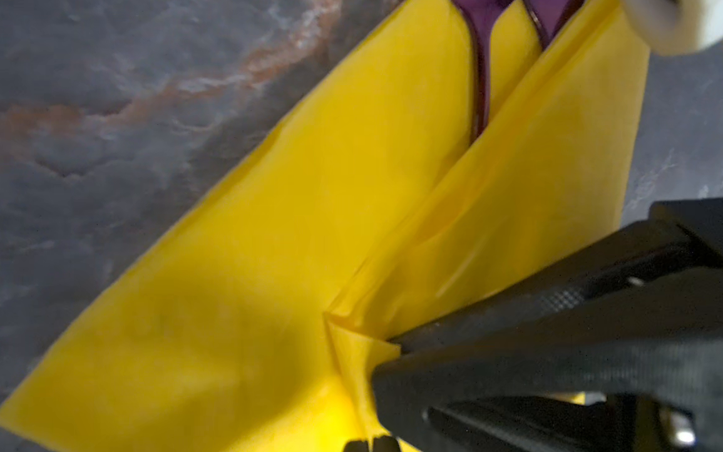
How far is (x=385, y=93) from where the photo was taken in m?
0.100

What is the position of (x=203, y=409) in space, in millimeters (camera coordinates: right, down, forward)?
(-36, 39, 97)

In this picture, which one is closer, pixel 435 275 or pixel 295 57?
pixel 295 57

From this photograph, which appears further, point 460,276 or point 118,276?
point 460,276

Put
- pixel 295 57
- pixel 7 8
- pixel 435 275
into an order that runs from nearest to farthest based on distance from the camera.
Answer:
pixel 7 8, pixel 295 57, pixel 435 275

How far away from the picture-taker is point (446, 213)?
11.2 centimetres

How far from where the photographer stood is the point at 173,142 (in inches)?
3.41

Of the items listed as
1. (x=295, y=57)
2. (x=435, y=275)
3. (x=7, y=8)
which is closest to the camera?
(x=7, y=8)

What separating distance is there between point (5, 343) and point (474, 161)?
0.111m

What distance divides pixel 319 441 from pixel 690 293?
0.092 metres

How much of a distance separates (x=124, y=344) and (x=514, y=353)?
0.080 m

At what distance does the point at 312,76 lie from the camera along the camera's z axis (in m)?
0.095

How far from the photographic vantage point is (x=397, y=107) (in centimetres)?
10.2

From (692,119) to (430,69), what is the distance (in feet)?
0.396

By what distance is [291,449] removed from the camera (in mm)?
111

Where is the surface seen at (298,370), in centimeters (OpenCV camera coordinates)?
(-1.6, 3.4, 10.7)

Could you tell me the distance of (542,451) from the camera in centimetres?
10.3

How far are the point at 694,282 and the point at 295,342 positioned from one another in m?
0.084

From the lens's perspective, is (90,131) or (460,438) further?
(460,438)

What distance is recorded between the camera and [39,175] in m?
0.079

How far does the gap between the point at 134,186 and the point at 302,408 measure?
0.065 metres

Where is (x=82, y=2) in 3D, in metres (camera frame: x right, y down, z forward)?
(-0.050, -0.037, 0.075)

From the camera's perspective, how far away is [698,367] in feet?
0.215
